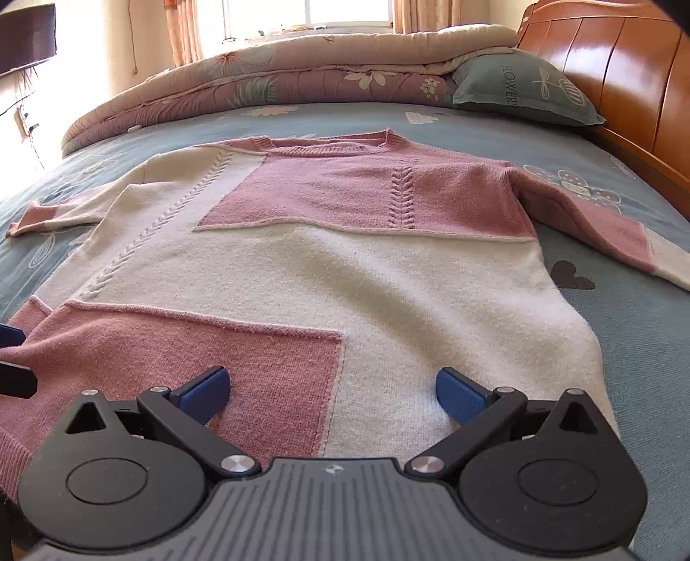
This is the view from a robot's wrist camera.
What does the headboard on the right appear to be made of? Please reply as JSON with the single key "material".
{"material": "wood"}

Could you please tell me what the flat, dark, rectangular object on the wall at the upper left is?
It appears to be a wall-mounted television.

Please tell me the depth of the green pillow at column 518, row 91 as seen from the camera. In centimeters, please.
58.8 cm

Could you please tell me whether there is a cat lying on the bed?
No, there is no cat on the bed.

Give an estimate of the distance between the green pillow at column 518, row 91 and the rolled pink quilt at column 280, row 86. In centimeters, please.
67.0 cm

